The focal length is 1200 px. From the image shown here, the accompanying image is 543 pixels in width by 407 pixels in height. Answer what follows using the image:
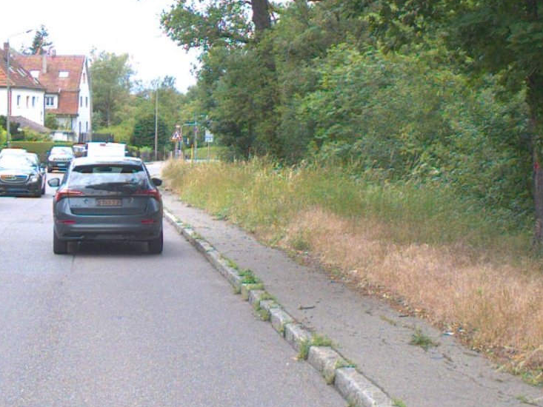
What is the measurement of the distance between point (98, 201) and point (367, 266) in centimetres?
536

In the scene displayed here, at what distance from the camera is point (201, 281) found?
609 inches

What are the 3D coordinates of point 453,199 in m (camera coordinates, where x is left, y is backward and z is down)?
(-3.22, -21.80, -0.08)

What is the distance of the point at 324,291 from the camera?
13529mm

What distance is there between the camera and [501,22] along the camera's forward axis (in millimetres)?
16008

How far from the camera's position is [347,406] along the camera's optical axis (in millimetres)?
8024

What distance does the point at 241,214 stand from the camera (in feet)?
83.3

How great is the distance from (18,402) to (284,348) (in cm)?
319

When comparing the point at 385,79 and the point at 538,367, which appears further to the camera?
the point at 385,79

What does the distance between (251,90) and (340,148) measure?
53.0 feet

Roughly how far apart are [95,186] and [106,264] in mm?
1125

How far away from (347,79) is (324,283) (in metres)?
21.0

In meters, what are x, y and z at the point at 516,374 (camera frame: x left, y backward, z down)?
(-1.67, -8.51, 1.12)

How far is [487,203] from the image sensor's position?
21427 mm

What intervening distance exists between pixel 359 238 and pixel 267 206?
569 centimetres

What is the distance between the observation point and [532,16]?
49.2 feet

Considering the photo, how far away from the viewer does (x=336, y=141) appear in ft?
135

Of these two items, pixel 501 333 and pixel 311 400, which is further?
pixel 501 333

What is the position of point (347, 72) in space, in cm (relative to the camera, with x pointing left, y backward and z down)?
(-221, -3524, -367)

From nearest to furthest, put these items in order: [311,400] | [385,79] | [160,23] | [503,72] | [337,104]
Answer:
[311,400], [503,72], [385,79], [337,104], [160,23]

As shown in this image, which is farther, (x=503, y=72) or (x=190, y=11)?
(x=190, y=11)

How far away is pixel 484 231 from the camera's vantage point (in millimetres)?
18132

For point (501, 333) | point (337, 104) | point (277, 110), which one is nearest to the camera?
point (501, 333)
